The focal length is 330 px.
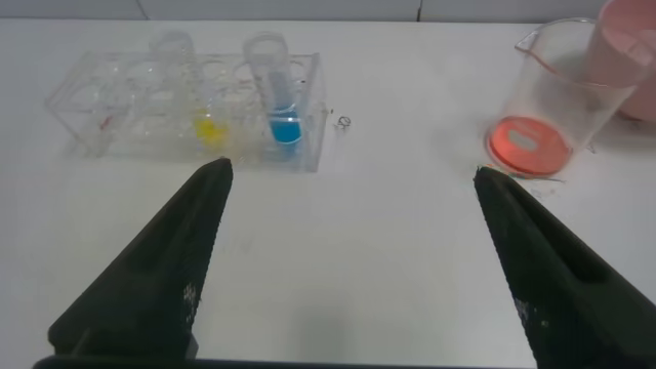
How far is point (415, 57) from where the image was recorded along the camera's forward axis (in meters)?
0.403

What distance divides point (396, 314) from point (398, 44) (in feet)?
1.081

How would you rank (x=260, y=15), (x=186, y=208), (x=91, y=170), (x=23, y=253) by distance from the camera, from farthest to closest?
(x=260, y=15), (x=91, y=170), (x=23, y=253), (x=186, y=208)

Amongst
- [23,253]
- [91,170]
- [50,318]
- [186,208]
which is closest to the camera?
[186,208]

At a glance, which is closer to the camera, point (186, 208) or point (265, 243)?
point (186, 208)

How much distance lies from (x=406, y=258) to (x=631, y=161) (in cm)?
23.4

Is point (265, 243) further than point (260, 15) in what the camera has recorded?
No

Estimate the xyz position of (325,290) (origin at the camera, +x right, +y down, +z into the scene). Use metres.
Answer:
(0.000, 0.079, 0.257)

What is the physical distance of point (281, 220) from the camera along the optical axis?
29.3cm

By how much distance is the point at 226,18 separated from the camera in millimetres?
472

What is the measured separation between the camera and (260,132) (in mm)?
320

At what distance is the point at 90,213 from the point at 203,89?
0.166 metres

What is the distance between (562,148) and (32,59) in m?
0.662

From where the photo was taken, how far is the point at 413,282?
0.256 meters

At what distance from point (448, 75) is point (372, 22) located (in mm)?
142

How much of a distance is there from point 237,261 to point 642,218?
13.25 inches

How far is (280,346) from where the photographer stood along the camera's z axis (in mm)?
237

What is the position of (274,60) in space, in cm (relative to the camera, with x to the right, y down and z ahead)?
(-3.8, -9.4, 24.4)

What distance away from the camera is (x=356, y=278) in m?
0.260

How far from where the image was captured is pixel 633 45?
1.163 ft

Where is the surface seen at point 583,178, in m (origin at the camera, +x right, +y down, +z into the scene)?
(0.232, -0.008, 0.296)

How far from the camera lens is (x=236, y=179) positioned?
1.055 ft
